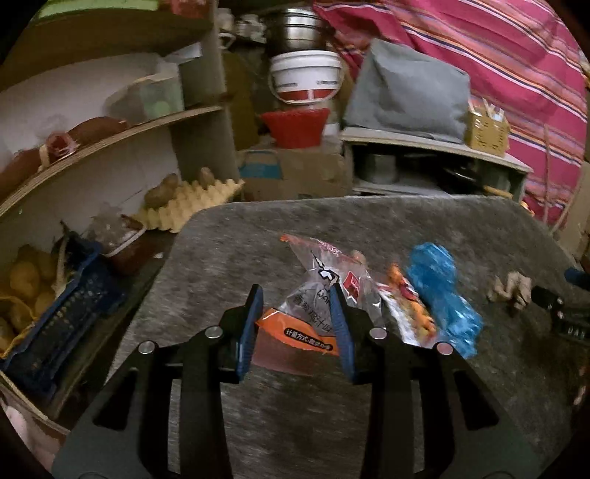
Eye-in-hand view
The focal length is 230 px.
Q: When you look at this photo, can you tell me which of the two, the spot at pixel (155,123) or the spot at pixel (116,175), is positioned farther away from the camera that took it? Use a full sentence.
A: Comparing the spot at pixel (116,175) and the spot at pixel (155,123), the more distant object is the spot at pixel (116,175).
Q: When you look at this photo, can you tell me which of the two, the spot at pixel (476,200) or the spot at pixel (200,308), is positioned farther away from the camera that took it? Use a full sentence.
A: Comparing the spot at pixel (200,308) and the spot at pixel (476,200), the more distant object is the spot at pixel (476,200).
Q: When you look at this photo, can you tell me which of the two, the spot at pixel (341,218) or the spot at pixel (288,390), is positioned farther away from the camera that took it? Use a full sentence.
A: Comparing the spot at pixel (288,390) and the spot at pixel (341,218), the more distant object is the spot at pixel (341,218).
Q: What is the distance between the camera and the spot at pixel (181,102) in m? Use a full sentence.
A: The range from the camera to the spot at pixel (181,102) is 0.496 m.
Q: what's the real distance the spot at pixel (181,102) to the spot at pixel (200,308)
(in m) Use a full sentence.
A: The 3D distance between the spot at pixel (181,102) and the spot at pixel (200,308) comes to 0.561 m.
